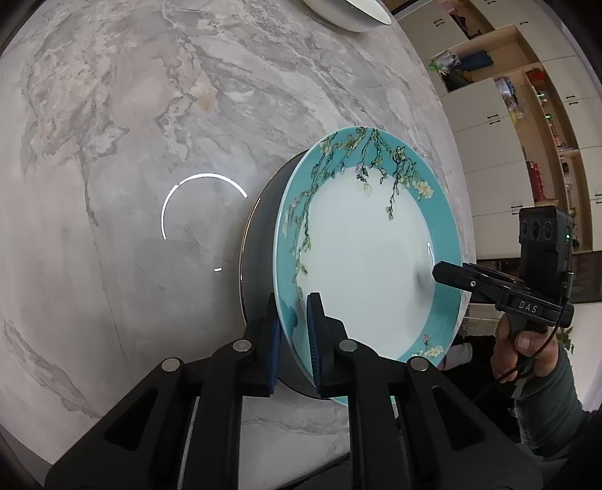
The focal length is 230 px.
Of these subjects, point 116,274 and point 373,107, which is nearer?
point 116,274

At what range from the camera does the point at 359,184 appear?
0.158 m

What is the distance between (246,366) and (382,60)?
1.236 feet

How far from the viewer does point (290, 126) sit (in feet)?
0.491

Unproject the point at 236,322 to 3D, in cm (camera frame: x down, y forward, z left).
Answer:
(4.4, 12.1, 3.2)

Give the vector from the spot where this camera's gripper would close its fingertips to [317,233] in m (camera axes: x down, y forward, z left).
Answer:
(-0.040, 0.001, -0.013)

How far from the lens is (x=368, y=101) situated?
8.04 inches

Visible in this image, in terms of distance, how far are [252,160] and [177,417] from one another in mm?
133

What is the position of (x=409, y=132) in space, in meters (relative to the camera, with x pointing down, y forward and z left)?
(-0.141, 0.245, -0.147)

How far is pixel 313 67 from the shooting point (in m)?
0.169

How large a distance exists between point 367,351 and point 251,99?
15.9 centimetres

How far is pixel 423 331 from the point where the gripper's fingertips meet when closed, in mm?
130

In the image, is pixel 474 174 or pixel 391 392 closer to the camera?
pixel 391 392

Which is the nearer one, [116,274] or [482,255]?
[116,274]

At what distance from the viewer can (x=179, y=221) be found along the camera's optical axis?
0.360 ft

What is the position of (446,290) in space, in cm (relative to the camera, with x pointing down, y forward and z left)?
(4.6, 18.7, -14.6)

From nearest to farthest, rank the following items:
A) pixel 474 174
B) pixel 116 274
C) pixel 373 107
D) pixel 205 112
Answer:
pixel 116 274, pixel 205 112, pixel 373 107, pixel 474 174

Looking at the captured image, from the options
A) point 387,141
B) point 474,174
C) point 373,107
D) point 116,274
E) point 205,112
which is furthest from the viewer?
point 474,174

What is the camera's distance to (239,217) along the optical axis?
12.7 cm

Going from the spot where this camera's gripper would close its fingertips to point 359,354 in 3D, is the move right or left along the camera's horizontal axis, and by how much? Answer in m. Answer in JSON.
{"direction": "right", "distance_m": 0.022}

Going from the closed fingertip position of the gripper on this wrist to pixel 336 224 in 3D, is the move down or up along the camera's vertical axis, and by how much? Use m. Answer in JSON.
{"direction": "up", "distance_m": 0.046}

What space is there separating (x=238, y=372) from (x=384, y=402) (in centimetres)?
4.5

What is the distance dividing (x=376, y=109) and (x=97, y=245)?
0.877 ft

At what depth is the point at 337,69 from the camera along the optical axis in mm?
185

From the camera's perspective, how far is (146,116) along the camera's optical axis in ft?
0.330

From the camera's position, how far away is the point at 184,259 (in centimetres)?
11.0

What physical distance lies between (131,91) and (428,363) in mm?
201
